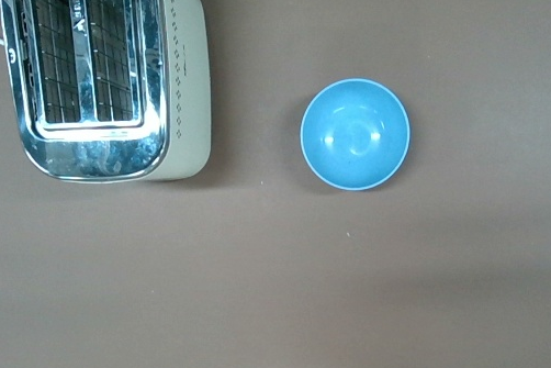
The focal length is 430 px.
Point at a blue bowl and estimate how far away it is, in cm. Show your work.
Position in the image: (353, 134)
Endpoints: (355, 79), (355, 189)
Size in the image = 189 - 79 = 110 px
Actual size ≈ 13.6 cm
Distance = focal length × actual size / size in the image = 430 × 13.6 / 110 = 53.2 cm
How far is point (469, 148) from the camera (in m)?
0.58
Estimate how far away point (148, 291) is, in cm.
62.2
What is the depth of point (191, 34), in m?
0.47
